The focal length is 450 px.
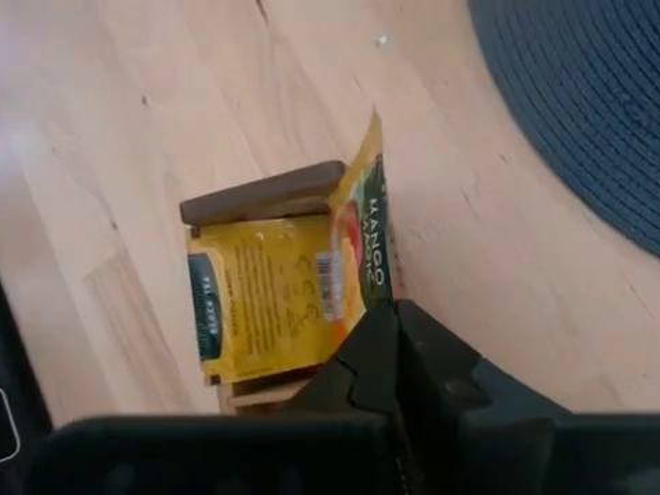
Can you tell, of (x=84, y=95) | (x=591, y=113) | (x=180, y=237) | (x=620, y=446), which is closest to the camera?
(x=620, y=446)

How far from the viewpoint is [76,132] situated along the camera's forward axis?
0.28 m

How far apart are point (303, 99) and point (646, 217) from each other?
171 millimetres

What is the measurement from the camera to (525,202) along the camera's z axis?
19.6 centimetres

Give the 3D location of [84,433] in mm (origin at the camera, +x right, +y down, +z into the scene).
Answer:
(-19, 15, 36)

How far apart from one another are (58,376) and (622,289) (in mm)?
304

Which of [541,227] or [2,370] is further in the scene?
[2,370]

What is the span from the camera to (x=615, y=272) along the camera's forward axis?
0.597 feet

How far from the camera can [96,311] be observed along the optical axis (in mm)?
266

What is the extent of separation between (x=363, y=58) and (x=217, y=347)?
156 millimetres

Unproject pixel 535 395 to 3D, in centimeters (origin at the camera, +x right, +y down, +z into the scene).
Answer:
(2.9, 2.1, 6.0)

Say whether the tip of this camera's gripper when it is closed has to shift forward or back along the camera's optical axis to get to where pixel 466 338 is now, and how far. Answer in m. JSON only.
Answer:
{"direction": "forward", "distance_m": 0.092}

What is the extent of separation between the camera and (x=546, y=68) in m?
0.20

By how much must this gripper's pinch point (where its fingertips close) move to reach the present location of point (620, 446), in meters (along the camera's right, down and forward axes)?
(0.005, -0.003, -0.075)

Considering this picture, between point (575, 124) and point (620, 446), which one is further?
point (575, 124)

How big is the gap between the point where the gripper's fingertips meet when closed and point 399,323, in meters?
0.02

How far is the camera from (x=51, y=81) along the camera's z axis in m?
0.29

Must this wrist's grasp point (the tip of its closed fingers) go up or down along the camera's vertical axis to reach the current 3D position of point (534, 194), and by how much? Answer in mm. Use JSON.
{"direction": "up", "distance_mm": 42}

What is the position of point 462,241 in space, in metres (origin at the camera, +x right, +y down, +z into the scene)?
(0.062, -0.003, 0.204)

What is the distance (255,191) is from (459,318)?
108mm

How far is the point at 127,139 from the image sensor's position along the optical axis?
0.27 m

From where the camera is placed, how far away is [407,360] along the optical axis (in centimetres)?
8.3

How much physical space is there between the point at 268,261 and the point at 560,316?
0.419ft

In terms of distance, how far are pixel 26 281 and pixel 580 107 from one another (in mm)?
323

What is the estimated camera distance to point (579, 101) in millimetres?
191

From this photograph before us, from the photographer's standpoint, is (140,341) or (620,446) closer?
(620,446)

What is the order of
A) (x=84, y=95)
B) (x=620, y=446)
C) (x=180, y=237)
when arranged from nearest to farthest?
(x=620, y=446) → (x=180, y=237) → (x=84, y=95)
